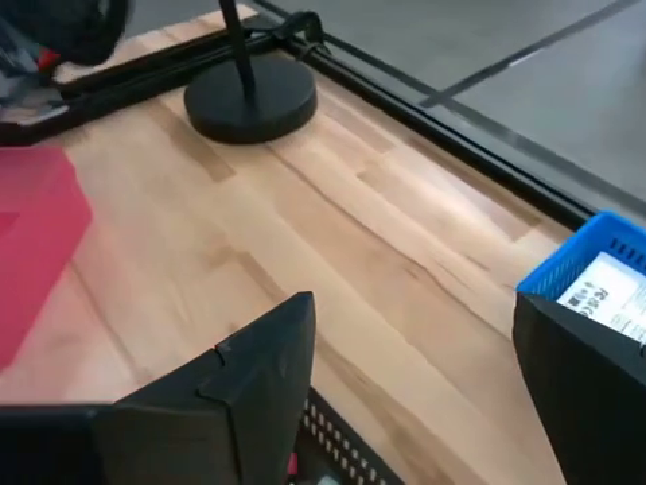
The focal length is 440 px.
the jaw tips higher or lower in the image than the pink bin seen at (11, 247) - Lower.
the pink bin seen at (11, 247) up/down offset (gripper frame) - Down 5.9 centimetres.
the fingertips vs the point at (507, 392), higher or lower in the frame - Higher.
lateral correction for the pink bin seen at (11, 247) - Left 27.7 centimetres.
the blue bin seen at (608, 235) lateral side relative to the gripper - Right.
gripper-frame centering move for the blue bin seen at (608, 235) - Right 16.5 centimetres / down 5.9 centimetres.
